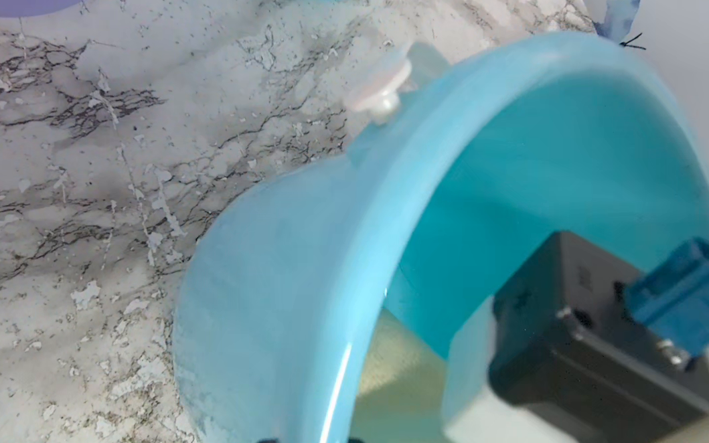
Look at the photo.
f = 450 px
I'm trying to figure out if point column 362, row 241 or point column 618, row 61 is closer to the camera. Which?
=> point column 362, row 241
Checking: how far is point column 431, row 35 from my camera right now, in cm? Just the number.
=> 43
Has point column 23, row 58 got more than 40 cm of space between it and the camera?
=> Nope.
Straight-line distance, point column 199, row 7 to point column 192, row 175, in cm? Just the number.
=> 12
